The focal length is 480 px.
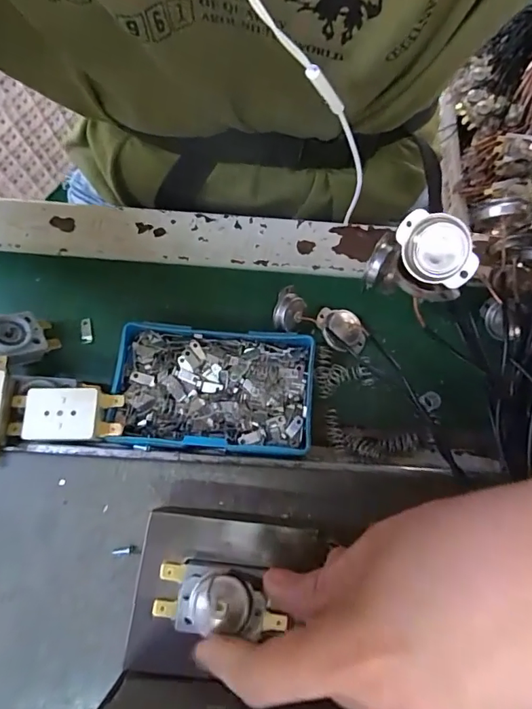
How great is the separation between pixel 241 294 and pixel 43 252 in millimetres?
136

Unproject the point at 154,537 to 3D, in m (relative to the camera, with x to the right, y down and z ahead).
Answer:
(-0.052, 0.086, 0.231)

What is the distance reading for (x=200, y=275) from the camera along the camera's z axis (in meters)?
0.319

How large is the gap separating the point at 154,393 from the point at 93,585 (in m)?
0.102

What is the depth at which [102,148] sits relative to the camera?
0.372 meters

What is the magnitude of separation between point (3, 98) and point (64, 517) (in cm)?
90.4

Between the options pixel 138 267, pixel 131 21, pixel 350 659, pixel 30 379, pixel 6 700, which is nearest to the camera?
pixel 350 659

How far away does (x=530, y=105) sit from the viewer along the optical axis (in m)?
0.647

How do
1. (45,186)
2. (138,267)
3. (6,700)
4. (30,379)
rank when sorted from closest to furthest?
(6,700) < (30,379) < (138,267) < (45,186)

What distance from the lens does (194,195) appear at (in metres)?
0.348

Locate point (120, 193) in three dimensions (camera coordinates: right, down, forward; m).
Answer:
(-0.114, -0.127, 0.375)

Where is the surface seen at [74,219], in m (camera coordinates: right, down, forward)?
(-0.131, -0.093, 0.330)

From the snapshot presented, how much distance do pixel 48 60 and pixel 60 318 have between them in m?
0.153

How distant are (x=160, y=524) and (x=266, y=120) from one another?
23.3 cm

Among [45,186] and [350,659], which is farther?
[45,186]

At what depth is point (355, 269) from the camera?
31.8cm

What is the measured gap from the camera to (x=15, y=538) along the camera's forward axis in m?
0.253

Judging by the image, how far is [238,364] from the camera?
0.969ft

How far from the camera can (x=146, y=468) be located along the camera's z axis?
0.860ft

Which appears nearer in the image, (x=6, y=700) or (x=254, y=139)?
(x=6, y=700)

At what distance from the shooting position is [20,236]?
1.074 feet

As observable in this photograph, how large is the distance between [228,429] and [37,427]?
102 millimetres

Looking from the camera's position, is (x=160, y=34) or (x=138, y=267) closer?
(x=160, y=34)
